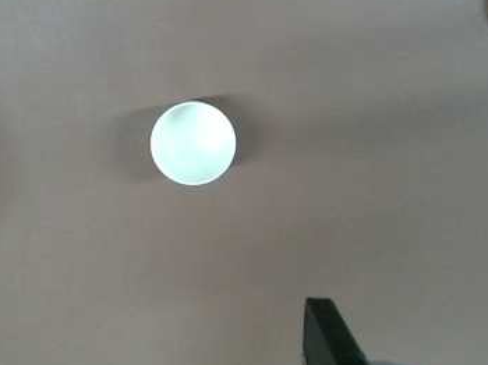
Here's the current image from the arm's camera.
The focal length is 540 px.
Is the gap between the fingertips and the white cup @ (194, 137) smaller than 15 cm?
no

